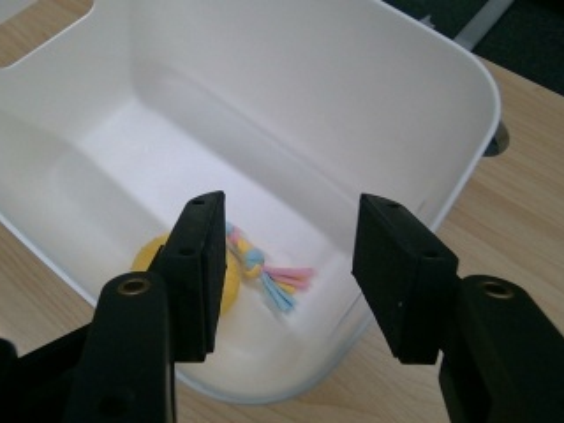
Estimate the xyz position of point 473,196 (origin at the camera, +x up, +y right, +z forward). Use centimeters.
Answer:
(1.2, 15.3, 31.6)

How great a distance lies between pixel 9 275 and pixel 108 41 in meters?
0.186

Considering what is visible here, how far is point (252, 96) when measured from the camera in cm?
30.4

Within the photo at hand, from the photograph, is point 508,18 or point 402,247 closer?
point 402,247

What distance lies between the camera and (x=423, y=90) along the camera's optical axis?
0.200m

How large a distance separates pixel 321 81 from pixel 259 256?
0.127 metres

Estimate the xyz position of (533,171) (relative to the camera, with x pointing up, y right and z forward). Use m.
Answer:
(0.033, 0.209, 0.331)

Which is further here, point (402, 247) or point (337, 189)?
point (337, 189)

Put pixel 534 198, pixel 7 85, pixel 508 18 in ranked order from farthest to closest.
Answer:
pixel 508 18, pixel 534 198, pixel 7 85

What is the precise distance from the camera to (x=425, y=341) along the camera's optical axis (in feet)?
0.264

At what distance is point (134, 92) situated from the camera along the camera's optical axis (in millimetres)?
318

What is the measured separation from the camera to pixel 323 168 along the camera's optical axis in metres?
0.302

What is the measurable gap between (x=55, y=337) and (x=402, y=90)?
268mm

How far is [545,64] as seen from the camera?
1.270 metres

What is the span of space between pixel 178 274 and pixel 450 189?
0.119 meters

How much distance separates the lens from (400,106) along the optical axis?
218 millimetres

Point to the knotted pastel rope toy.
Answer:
[267, 270]

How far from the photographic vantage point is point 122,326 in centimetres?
5.9
